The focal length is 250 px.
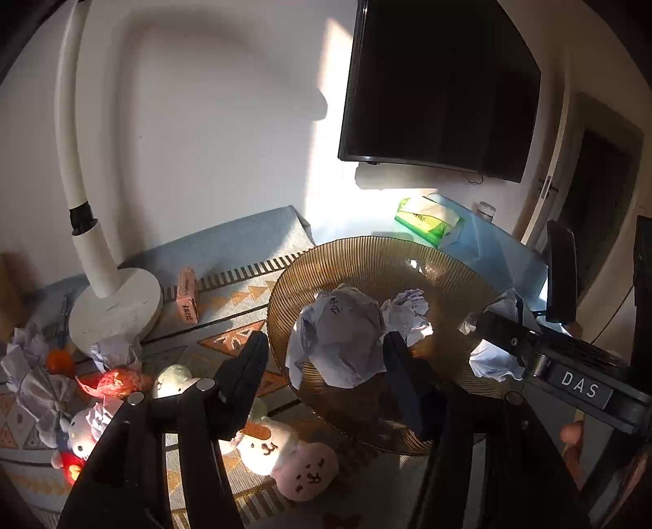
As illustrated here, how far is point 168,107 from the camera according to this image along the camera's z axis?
233mm

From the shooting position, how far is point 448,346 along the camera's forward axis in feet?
0.87

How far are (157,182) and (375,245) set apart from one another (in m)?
0.32

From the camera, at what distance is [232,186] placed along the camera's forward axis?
14.26 inches

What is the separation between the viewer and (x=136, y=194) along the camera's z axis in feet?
0.91

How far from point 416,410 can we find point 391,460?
0.16 metres

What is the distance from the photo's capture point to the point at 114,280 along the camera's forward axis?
0.26 meters

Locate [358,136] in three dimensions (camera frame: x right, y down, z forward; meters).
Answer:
(0.049, -0.187, 0.308)

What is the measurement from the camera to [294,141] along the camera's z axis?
1.214 ft

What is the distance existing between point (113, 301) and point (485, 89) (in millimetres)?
810

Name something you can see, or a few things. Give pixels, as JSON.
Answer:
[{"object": "ribbed amber glass bowl", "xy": [448, 277]}]

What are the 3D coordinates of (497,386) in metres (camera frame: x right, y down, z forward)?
(0.162, 0.107, 0.173)

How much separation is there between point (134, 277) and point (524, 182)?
6.036 ft

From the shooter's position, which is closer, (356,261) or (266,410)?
(266,410)

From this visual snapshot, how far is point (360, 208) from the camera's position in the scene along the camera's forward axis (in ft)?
1.75

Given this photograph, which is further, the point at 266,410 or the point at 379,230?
the point at 379,230

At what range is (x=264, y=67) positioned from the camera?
266mm

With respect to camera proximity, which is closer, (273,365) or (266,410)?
(266,410)
